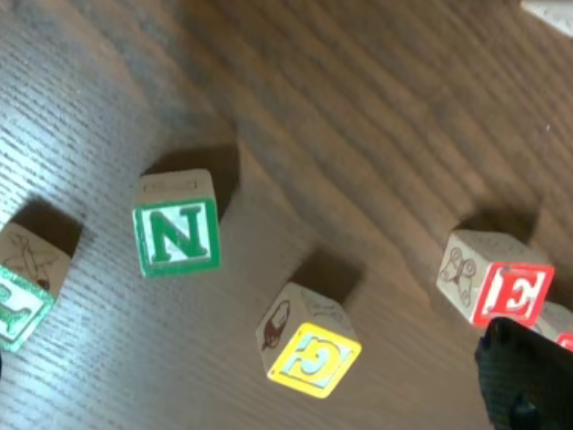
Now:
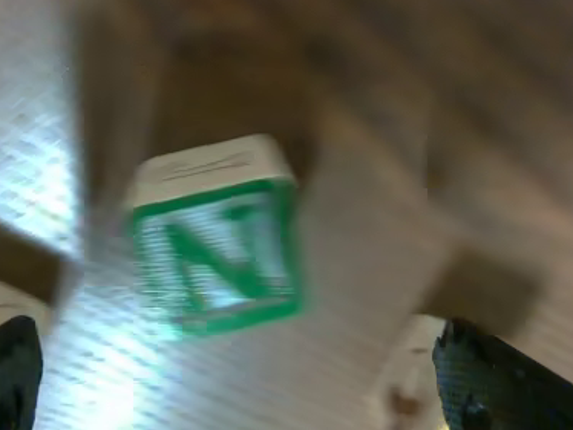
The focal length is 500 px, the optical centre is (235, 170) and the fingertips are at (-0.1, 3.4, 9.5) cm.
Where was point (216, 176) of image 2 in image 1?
[181, 193]
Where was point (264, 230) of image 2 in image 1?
[203, 222]
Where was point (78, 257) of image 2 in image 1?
[91, 228]
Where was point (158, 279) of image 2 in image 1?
[142, 244]
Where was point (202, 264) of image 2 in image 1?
[167, 238]
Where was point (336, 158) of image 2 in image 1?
[248, 189]
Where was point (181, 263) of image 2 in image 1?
[155, 237]
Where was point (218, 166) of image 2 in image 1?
[182, 186]
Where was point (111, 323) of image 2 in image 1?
[104, 269]
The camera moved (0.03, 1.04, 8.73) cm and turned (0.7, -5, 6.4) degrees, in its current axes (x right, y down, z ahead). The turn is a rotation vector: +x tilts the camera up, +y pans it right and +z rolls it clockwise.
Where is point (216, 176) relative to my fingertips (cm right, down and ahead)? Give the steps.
Same point in image 1: (181, 193)
Lens distortion: small
With the camera's turn undone = (181, 193) rotated by (-0.7, 5, -6.4) degrees = (228, 202)
Parallax in y = 202 - 176 = 26 px
Pixels from centre = 202 - 170 = 32 px
Depth = (focal length * move down - pixels from centre * move ahead) / parallax = (500 * 1.04 - 32 * 8.73) / 26 = (520 - 279.36) / 26 = 240.64 / 26 = 9.3 cm
Right of the camera = (x - centre x) * depth / focal length = (216 - 235) * 9.3 / 500 = -0.4 cm
Down from the camera = (y - centre y) * depth / focal length = (176 - 170) * 9.3 / 500 = 0.1 cm
Offset = (right, down, depth) - fingertips = (-0.4, 0.1, 9.3) - (-0.1, 3.4, 9.5) = (-0.3, -3.3, -0.2) cm
Between the fingers? no
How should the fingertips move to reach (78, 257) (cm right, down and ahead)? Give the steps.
Same point in image 1: (91, 228)
Lens distortion: small
With the camera's turn undone = (91, 228) rotated by (-0.7, 5, -6.4) degrees = (144, 246)
Parallax in x = 144 - 78 = 66 px
Pixels from centre = 144 - 235 = -91 px
Depth = (focal length * move right - pixels from centre * move ahead) / parallax = (500 * 0.03 - (-91) * 8.73) / 66 = (15 - (-794.43)) / 66 = 809.43 / 66 = 12.3 cm
Right of the camera = (x - centre x) * depth / focal length = (78 - 235) * 12.3 / 500 = -3.9 cm
Down from the camera = (y - centre y) * depth / focal length = (257 - 170) * 12.3 / 500 = 2.1 cm
Offset = (right, down, depth) - fingertips = (-3.9, 2.1, 12.3) - (-0.1, 3.4, 9.5) = (-3.8, -1.3, 2.8) cm
Between the fingers? no
